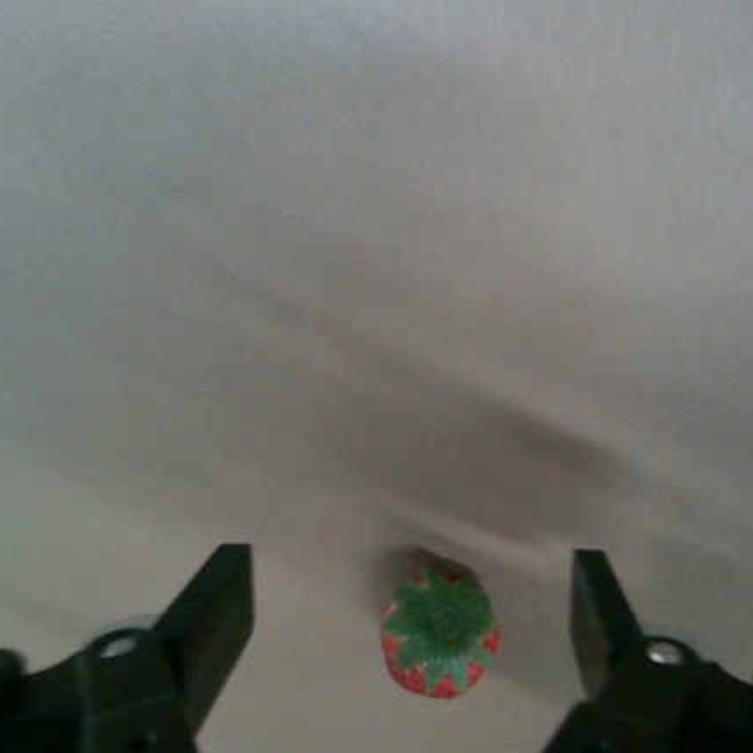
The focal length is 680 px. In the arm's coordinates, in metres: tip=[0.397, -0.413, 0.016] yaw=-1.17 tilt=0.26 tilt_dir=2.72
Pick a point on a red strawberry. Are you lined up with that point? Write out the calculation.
Red strawberry: pixel (439, 632)
Where the gripper would land: (431, 549)
Error right in the picture ~ 0.006 m
Error up in the picture ~ -0.012 m
Picture right, in the arm's axes = (cos(yaw), sin(yaw)) = (cos(-1.17), sin(-1.17)) = (0.390, -0.921)
Picture up, in the arm's axes = (-sin(yaw), cos(yaw)) = (0.921, 0.390)
Move = error right * picture right + error up * picture up = 0.006 * (0.390, -0.921) + (-0.012) * (0.921, 0.390) = (-0.009, -0.010) m
Target = tip + move = (0.397, -0.413) + (-0.009, -0.010) = (0.388, -0.423) m
Length of the move = sqrt((-0.009)**2 + (-0.010)**2) = 0.013 m
Lined up (within 0.02 m)? 0.013 < 0.02, so yes
